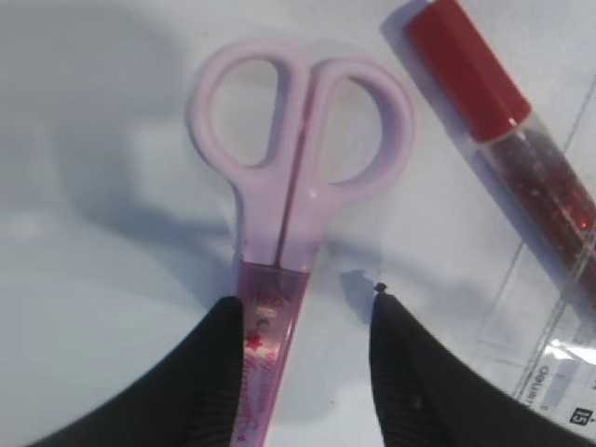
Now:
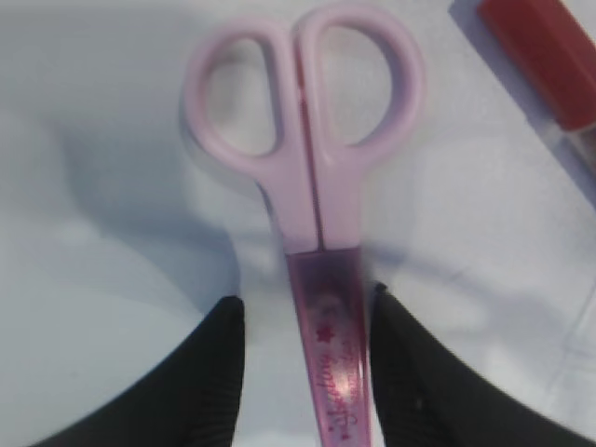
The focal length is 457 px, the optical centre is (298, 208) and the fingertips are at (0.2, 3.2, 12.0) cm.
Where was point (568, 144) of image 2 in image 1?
[481, 156]
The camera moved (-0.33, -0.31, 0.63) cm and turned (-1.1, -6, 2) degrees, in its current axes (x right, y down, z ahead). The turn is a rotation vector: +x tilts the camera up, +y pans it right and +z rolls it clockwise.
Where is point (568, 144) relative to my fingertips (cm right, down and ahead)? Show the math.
Same point in image 1: (481, 156)
Lens distortion: small
Without the rotation = (481, 156) rotated by (1.1, 6, -2) degrees = (538, 137)
Shift in x = 538 - 568 = -30 px
Pixels from centre = 538 - 298 = 240 px
Depth = (focal length * move right - pixels from centre * move ahead) / shift = (457 * (-0.33) - 240 * 0.63) / (-30) = (-150.81 - 151.2) / (-30) = -302.01 / (-30) = 10.1 cm
Right of the camera = (x - centre x) * depth / focal length = (568 - 298) * 10.1 / 457 = 6.0 cm
Down from the camera = (y - centre y) * depth / focal length = (144 - 208) * 10.1 / 457 = -1.4 cm
From the fingertips = (right, down, depth) - fingertips = (6.0, -1.4, 10.1) - (0.2, 3.2, 12.0) = (5.8, -4.6, -1.9) cm
If I closed now, would that point be between the fingertips? no
